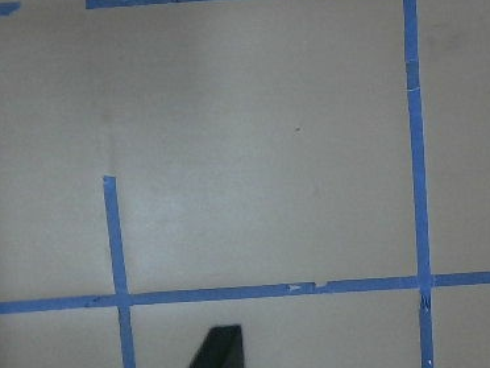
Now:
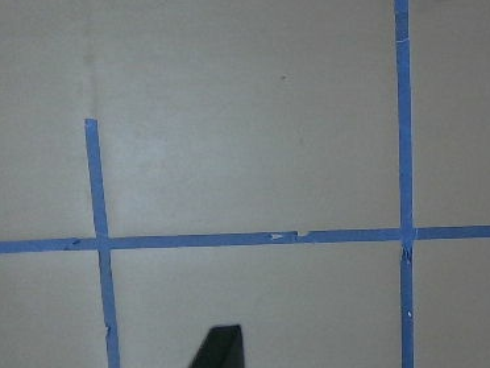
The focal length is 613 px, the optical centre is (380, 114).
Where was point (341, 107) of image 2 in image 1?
[355, 157]
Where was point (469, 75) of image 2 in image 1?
[481, 121]
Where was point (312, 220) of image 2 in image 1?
[330, 271]
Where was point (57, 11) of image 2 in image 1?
[75, 72]
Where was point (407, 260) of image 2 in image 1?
[426, 308]
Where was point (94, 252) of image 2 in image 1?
[114, 309]
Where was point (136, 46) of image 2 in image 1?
[152, 104]
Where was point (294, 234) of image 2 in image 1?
[312, 284]
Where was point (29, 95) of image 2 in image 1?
[49, 155]
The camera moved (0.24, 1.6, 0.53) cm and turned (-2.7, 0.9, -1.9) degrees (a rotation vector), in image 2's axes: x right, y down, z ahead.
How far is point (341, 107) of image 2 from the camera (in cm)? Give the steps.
In image 1: (355, 157)
Lens distortion: small
Without the rotation = (355, 157) rotated by (2.7, -0.9, 1.9) degrees = (344, 127)
Shift in y = 127 − 107 = 20 px
Pixels from centre = 127 − 114 = 13 px
Depth = (focal length × move down − pixels from centre × move ahead) ÷ shift = (613 × 1.6 − 13 × 0.53) ÷ 20 = (980.8 − 6.89) ÷ 20 = 973.91 ÷ 20 = 48.7 cm
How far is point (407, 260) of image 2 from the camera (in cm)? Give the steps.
In image 1: (426, 308)
Lens distortion: small
Without the rotation = (426, 308) rotated by (2.7, -0.9, 1.9) degrees = (410, 278)
Shift in y = 278 − 260 = 18 px
Pixels from centre = 278 − 114 = 164 px
Depth = (focal length × move down − pixels from centre × move ahead) ÷ shift = (613 × 1.6 − 164 × 0.53) ÷ 18 = (980.8 − 86.92) ÷ 18 = 893.88 ÷ 18 = 49.7 cm
